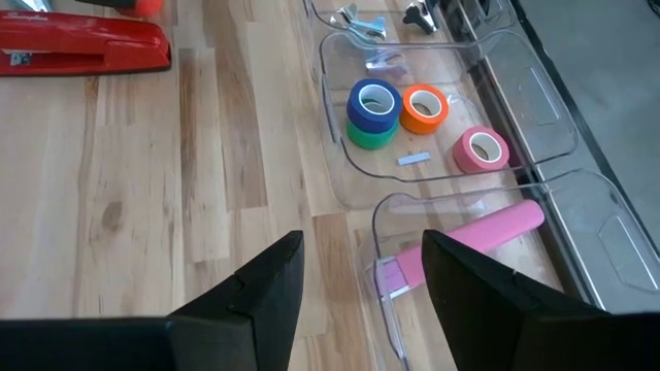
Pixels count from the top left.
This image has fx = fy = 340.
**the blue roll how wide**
The blue roll: about 60 millimeters.

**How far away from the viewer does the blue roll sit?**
Close to 402 millimeters.

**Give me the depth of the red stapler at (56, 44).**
Approximately 355 millimeters.

